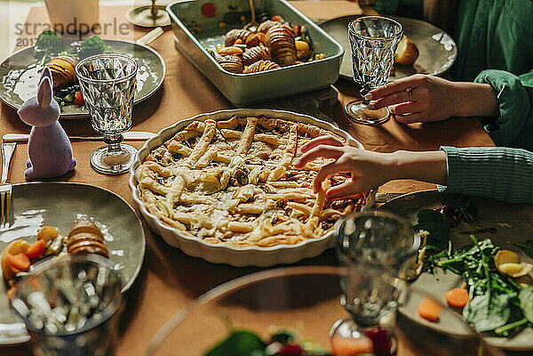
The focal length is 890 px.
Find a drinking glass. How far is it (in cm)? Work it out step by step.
Location: (372, 271)
Opposite edges: (363, 344), (379, 211)
Apparent size = √((379 − 363)² + (344 − 211)²) = 134 px
True size ≈ 12.5 cm
Distance from the camera = focal length × true size / apparent size = 890 × 12.5 / 134 = 83.0 cm
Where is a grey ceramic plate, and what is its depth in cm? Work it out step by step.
Location: (504, 235)
Opposite edges: (468, 335), (470, 198)
Apparent size = √((470 − 468)² + (335 − 198)²) = 137 px
True size ≈ 15.8 cm
Distance from the camera = focal length × true size / apparent size = 890 × 15.8 / 137 = 102.6 cm
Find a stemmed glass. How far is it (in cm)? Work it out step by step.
Location: (109, 107)
Opposite edges: (106, 54), (115, 173)
Apparent size = √((115 − 106)² + (173 − 54)²) = 119 px
True size ≈ 15.3 cm
Distance from the camera = focal length × true size / apparent size = 890 × 15.3 / 119 = 114.4 cm
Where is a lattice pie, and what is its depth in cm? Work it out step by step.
Location: (239, 182)
Opposite edges: (136, 172), (361, 202)
Apparent size = √((361 − 136)² + (202 − 172)²) = 227 px
True size ≈ 27.7 cm
Distance from the camera = focal length × true size / apparent size = 890 × 27.7 / 227 = 108.6 cm
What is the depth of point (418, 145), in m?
1.209
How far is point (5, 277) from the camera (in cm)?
94.2
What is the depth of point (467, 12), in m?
1.486
